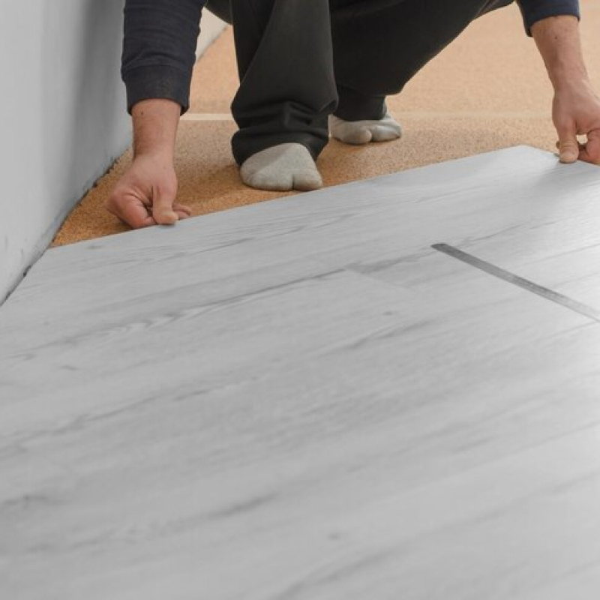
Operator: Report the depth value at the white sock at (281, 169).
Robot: It's about 82.8 in away.
